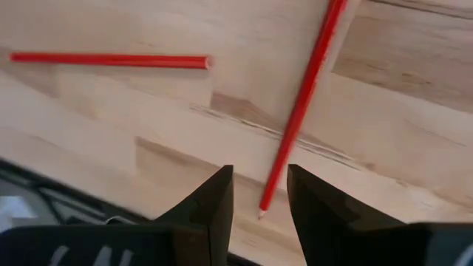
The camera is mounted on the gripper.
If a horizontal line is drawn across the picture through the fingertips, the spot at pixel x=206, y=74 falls above it.
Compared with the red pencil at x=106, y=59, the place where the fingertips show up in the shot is lower.
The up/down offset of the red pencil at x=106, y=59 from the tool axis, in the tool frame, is 46 millimetres up.
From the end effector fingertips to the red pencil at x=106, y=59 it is 135 millimetres.
